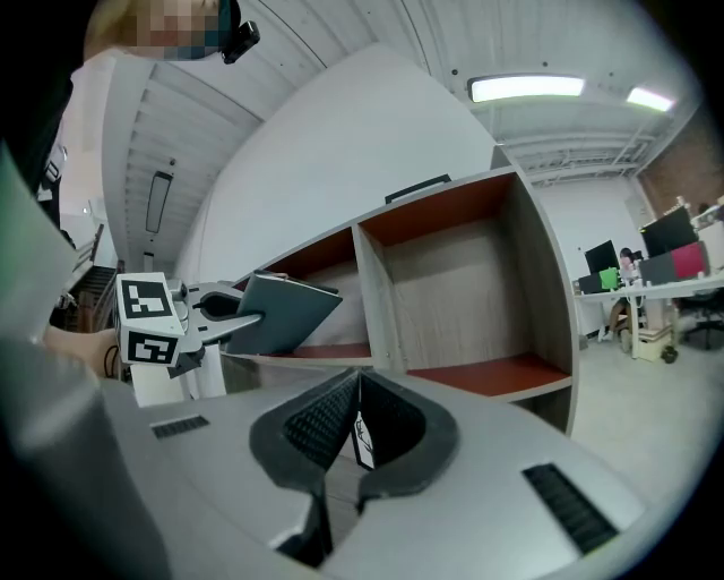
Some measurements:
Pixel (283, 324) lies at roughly 28 cm from the camera.
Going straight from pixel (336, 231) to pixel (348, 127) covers 52 cm.
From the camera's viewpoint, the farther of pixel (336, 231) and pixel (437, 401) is pixel (336, 231).
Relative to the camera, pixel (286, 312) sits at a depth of 26 cm.
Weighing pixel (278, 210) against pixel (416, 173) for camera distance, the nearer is pixel (416, 173).
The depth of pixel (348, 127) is 49 cm.
